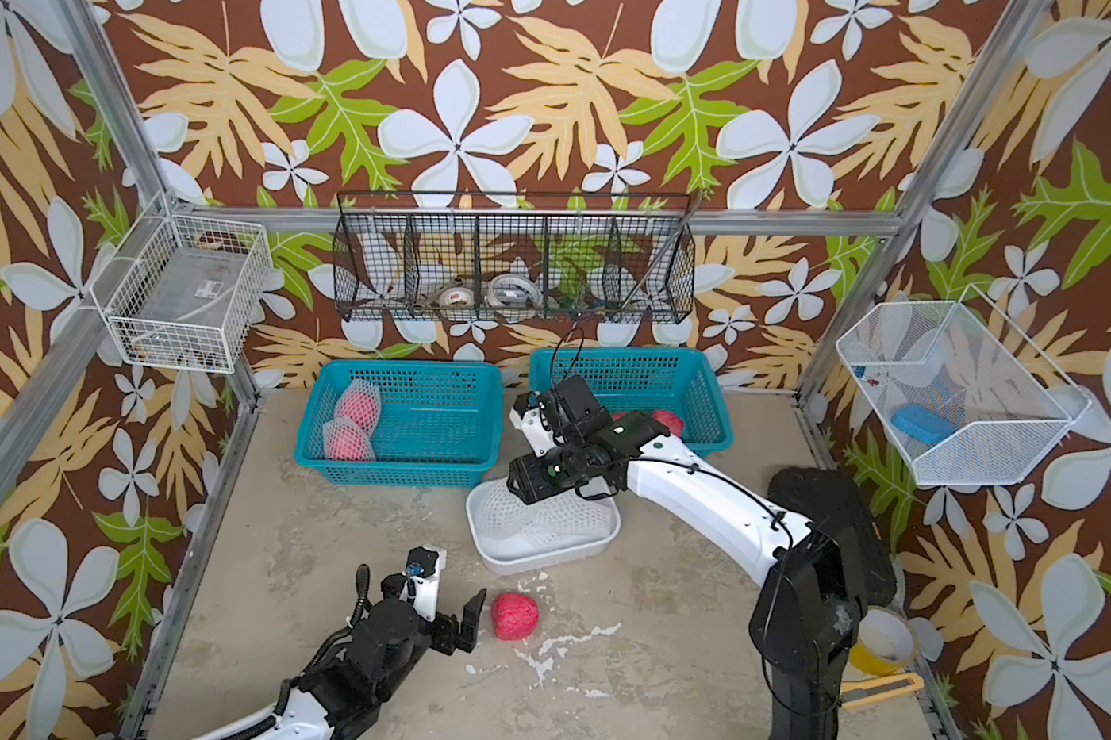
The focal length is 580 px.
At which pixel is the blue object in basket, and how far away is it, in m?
(921, 423), 0.802 m
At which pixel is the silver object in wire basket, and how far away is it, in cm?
(514, 292), 98.9 cm
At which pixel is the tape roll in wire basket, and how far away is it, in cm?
(451, 297), 97.9 cm
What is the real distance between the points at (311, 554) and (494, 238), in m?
0.614
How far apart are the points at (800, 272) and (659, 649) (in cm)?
71.1
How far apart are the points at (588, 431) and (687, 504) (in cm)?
15.9
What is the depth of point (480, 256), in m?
0.987
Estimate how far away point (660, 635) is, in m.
0.905
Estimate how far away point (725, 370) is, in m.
1.232
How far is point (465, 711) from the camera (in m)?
0.838
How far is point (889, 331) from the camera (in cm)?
101.8
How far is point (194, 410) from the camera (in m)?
1.059
